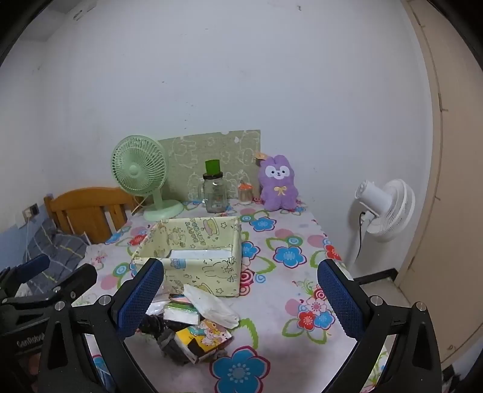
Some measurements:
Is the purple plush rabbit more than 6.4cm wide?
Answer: yes
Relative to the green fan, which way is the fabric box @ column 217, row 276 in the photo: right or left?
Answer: right
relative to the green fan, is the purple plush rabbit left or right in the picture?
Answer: right
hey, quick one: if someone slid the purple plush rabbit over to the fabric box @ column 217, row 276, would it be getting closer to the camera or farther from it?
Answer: closer
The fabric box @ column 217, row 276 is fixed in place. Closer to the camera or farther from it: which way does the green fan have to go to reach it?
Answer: closer
